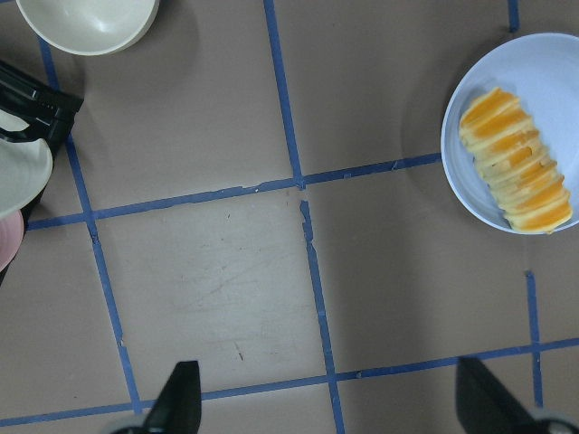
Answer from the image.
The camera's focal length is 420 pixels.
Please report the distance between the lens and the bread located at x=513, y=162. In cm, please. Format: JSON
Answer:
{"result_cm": 40.5}
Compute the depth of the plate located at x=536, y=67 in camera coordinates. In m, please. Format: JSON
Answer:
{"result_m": 0.430}
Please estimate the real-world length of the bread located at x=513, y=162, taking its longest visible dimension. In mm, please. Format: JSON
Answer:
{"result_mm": 149}
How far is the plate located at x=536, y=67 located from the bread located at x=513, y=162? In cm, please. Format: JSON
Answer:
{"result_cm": 11.1}
